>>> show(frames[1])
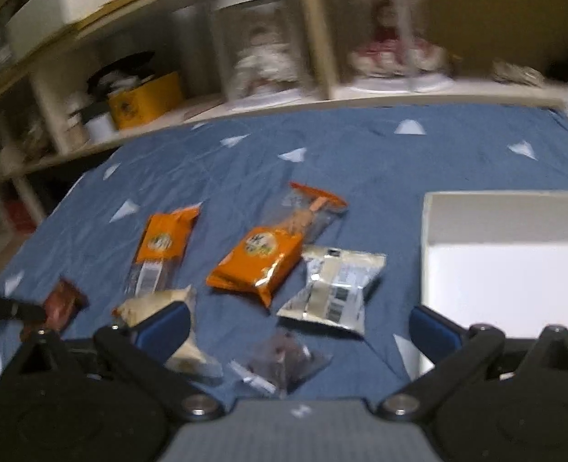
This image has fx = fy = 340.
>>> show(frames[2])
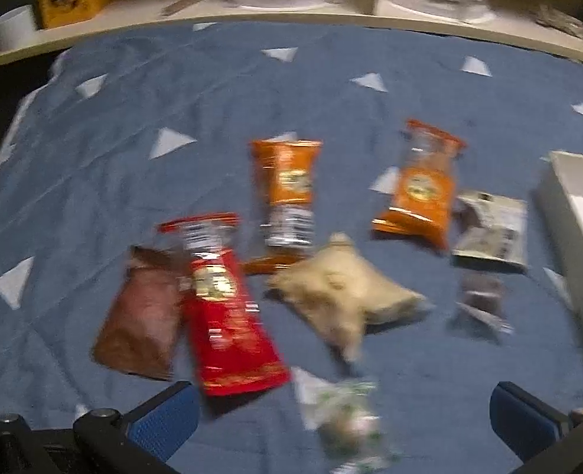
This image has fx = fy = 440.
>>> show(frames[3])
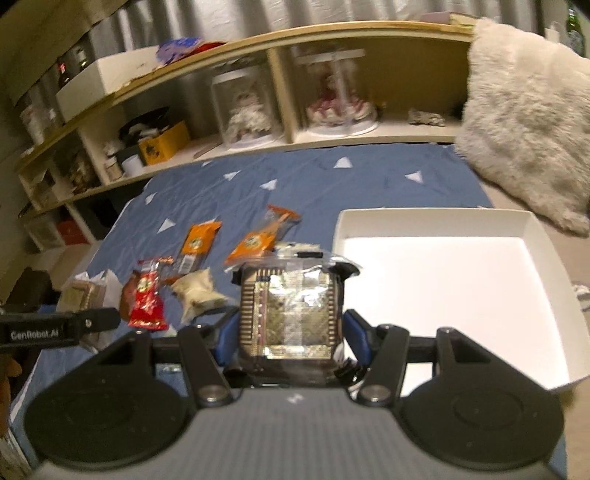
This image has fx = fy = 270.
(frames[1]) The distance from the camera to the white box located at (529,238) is 0.238 metres.
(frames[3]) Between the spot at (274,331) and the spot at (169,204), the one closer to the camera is the spot at (274,331).
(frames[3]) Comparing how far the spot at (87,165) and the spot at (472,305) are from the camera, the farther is the spot at (87,165).
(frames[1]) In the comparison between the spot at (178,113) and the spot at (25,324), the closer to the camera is the spot at (25,324).
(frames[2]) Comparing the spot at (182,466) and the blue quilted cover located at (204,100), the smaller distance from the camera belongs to the spot at (182,466).
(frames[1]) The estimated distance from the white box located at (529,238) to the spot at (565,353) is 0.225 metres.
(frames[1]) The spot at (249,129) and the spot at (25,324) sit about 0.407 metres from each other.
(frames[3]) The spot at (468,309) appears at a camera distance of 0.287 metres.
